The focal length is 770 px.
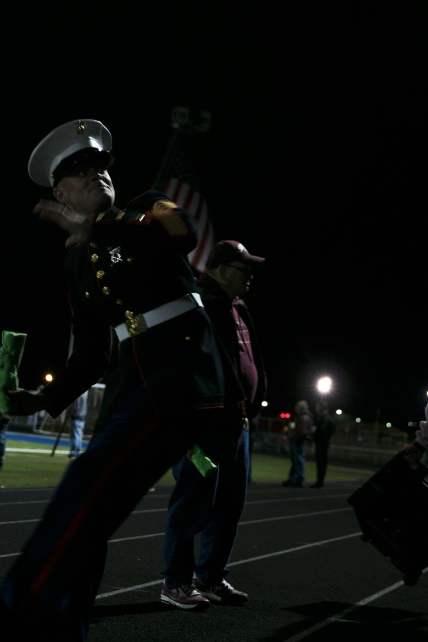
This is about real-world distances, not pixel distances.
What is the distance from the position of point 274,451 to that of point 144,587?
120 ft

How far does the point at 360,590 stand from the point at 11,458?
37.1ft

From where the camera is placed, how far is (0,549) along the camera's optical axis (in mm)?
5625

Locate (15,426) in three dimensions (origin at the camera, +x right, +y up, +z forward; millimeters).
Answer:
(-8730, -4658, 34000)

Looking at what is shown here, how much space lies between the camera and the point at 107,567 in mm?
5414

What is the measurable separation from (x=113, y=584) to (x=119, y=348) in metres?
2.77

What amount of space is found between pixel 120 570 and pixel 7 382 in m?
3.07

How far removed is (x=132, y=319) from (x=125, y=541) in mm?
4689

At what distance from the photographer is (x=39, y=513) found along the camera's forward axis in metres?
7.83

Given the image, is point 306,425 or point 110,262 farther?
point 306,425

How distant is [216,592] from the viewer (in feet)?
15.0

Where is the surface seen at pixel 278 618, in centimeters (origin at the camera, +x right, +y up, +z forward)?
(36, -168, 435)

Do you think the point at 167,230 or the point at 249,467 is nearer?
the point at 167,230

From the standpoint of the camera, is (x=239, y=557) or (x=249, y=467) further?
(x=239, y=557)

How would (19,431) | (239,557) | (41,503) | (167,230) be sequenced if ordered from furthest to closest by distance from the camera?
(19,431) > (41,503) > (239,557) > (167,230)

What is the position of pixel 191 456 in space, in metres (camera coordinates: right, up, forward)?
(-0.07, -0.46, 2.62)

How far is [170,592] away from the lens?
4.36 metres

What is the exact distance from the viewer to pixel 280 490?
48.8 ft

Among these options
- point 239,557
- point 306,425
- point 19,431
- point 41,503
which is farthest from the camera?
point 19,431

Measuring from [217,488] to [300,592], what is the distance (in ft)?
3.63

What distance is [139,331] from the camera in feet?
8.04

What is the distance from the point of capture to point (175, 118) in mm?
17766

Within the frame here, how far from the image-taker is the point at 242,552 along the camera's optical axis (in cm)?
680
